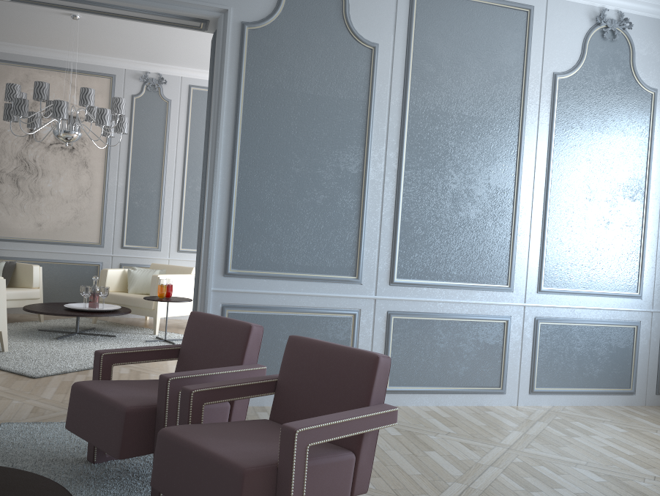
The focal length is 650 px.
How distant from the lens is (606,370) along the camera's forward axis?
14.4 feet

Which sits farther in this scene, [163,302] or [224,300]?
[163,302]

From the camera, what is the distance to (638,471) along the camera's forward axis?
3050mm

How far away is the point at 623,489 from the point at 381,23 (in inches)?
110

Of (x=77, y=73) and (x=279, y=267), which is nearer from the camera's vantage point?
(x=279, y=267)

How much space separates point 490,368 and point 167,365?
2.27 m

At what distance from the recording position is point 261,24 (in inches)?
145

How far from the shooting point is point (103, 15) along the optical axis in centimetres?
372

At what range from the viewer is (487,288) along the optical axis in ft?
13.5

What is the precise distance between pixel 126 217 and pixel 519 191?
4452 mm

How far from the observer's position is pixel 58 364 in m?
4.45

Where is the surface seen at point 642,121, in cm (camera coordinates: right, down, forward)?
(213, -86, 439)

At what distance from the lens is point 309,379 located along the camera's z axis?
2.26 meters

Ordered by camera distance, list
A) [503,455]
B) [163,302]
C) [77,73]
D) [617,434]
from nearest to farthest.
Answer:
[503,455] < [617,434] < [163,302] < [77,73]

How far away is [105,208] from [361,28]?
4.13m

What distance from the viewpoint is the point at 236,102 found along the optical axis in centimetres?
368

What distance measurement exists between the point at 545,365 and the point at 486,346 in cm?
45

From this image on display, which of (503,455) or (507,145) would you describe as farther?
(507,145)

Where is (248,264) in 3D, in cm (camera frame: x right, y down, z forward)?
(-47, 9, 373)

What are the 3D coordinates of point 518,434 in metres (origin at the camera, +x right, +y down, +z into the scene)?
(1.03, 1.02, 3.54)

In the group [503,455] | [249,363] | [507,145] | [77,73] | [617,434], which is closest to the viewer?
[249,363]

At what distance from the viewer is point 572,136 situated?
14.0ft

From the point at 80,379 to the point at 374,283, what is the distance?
1.95 m
